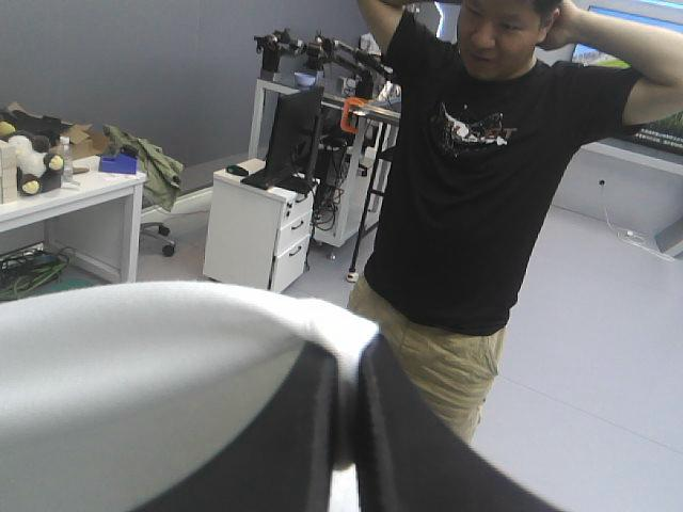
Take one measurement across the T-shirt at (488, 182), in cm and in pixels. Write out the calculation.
Real size: about 50.2 cm
Endpoints: (452, 330), (515, 78)
Size in the image = sqrt((515 - 452)^2 + (330 - 78)^2) = 260 px
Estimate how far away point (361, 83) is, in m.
3.03
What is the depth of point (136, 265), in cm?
264.2
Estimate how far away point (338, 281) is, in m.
3.20
